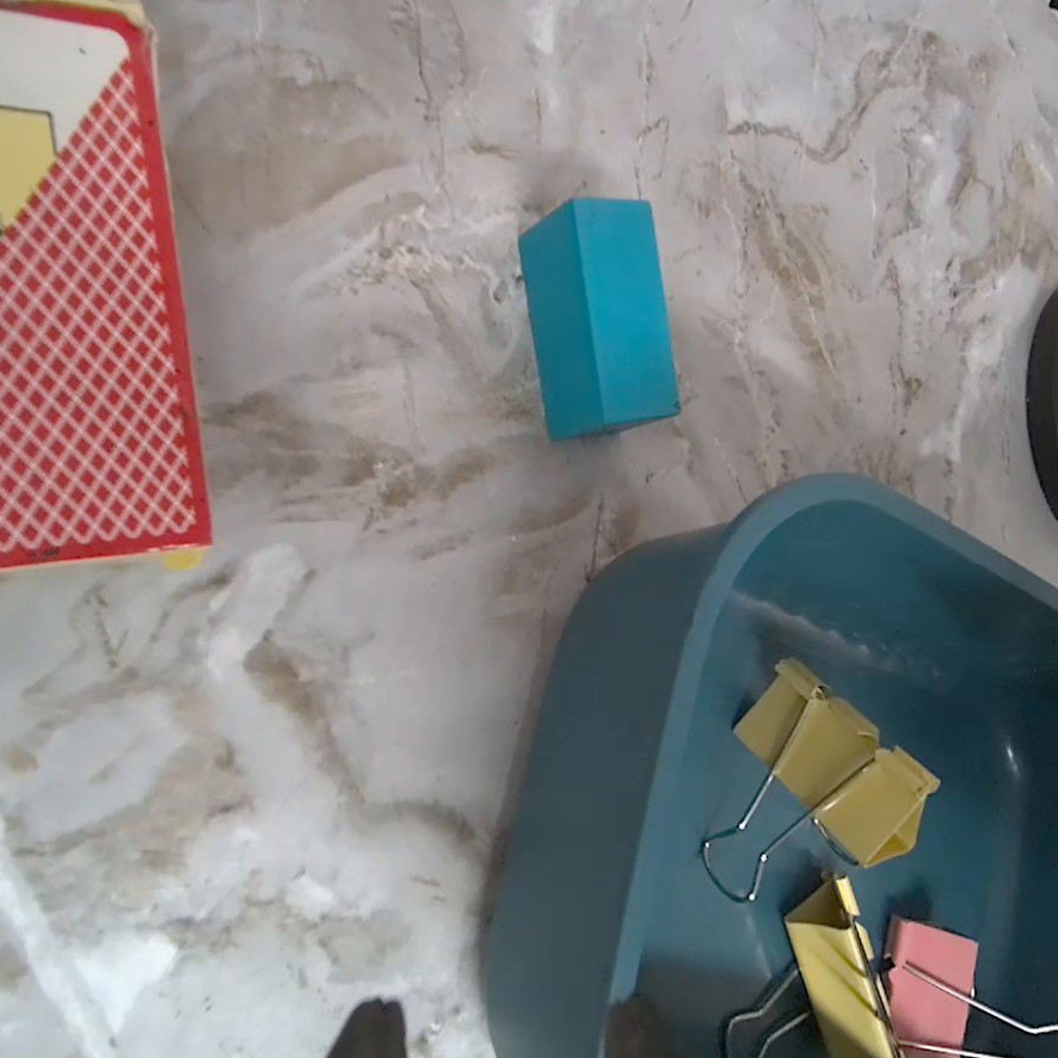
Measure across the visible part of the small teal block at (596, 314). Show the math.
Physical size ≈ 3.4 cm
Edge pixels: (531, 325), (665, 304)
Size in pixels = √((665 − 531)² + (325 − 304)²) = 136 px
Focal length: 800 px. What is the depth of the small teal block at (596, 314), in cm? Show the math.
Depth = focal length × physical size ÷ size in pixels = 800 × 3.4 ÷ 136 = 20.0 cm
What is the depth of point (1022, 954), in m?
0.284
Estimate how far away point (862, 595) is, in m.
0.237
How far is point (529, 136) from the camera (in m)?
0.212
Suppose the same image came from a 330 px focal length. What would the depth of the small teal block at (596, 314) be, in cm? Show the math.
Depth = focal length × physical size ÷ size in pixels = 330 × 3.4 ÷ 136 = 8.2 cm
